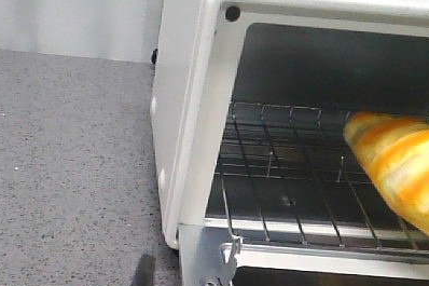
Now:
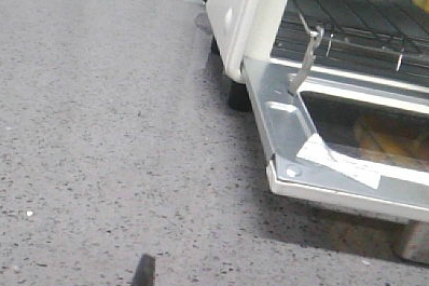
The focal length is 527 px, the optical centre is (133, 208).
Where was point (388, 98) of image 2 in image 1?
[319, 259]
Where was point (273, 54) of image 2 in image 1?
[208, 212]
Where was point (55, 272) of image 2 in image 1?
out of view
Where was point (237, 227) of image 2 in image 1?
out of view
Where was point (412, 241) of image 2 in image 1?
out of view
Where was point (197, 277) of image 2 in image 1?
out of view
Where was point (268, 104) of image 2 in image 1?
out of view
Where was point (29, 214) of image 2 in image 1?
out of view
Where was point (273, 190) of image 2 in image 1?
out of view
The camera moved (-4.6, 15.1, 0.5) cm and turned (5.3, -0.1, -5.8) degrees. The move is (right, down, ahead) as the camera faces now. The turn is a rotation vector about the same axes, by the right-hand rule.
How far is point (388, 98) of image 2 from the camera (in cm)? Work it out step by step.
Match in image 1: (319, 259)
Lens distortion: small
With the camera's turn undone = (319, 259) rotated by (-5.3, 0.1, 5.8) degrees = (314, 328)
Shift in y = 328 - 98 = 230 px
Pixels from centre = 328 - 208 = 120 px
Depth = (focal length * move down - pixels from centre * move ahead) / shift = (527 * 15.1 - 120 * 0.5) / 230 = (7957.7 - 60) / 230 = 7897.7 / 230 = 34.3 cm
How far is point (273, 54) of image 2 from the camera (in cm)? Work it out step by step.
Match in image 1: (208, 212)
Lens distortion: small
With the camera's turn undone = (208, 212) rotated by (-5.3, 0.1, 5.8) degrees = (206, 269)
Shift in y = 269 - 54 = 215 px
Pixels from centre = 269 - 208 = 61 px
Depth = (focal length * move down - pixels from centre * move ahead) / shift = (527 * 15.1 - 61 * 0.5) / 215 = (7957.7 - 30.5) / 215 = 7927.2 / 215 = 36.9 cm
